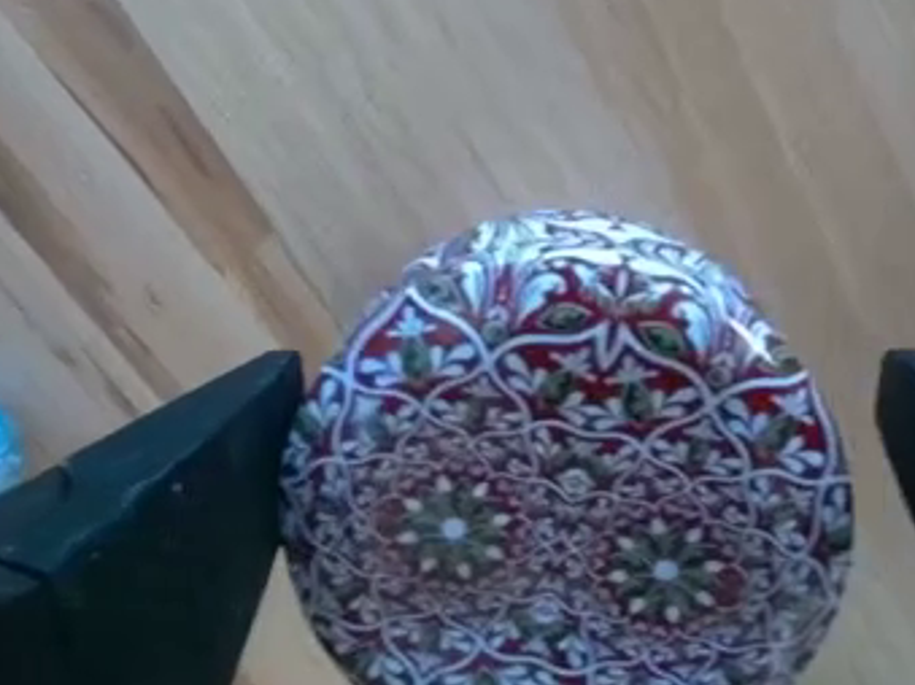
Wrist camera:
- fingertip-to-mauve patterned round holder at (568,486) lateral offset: Left by 0.6cm.
